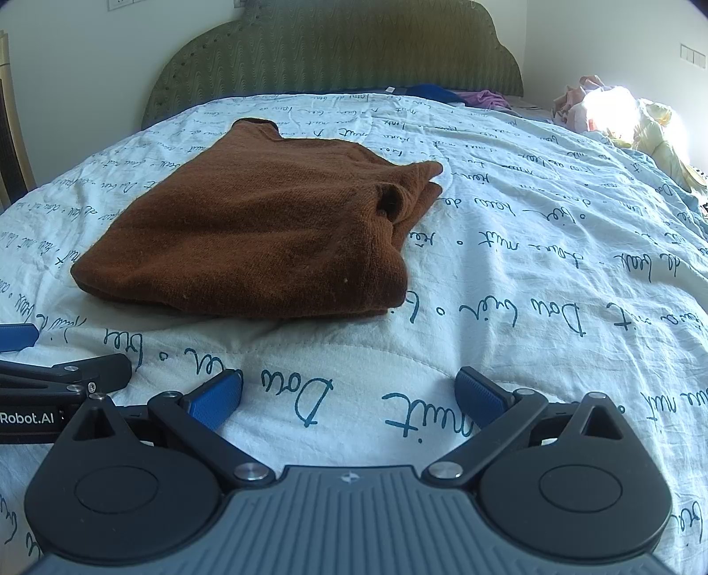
- Work out whether the spot at pixel (136, 218) or the spot at pixel (238, 364) is the more distant one.
- the spot at pixel (136, 218)
- Depth to the spot at pixel (190, 316), please. Roughly is fine.
- 7 inches
- How far away does the spot at pixel (369, 112) sit from the point where this was shot? Roughly is fine.
- 20 inches
- How far into the scene is the spot at pixel (95, 312), counting from the camera? Roughly is fine.
- 7 inches
- What's the range from the camera to the spot at pixel (209, 113)? Roughly is fine.
- 22 inches
- Tell me how far into the scene the spot at pixel (463, 109) sits, measured from the camera. Roughly is fine.
- 23 inches
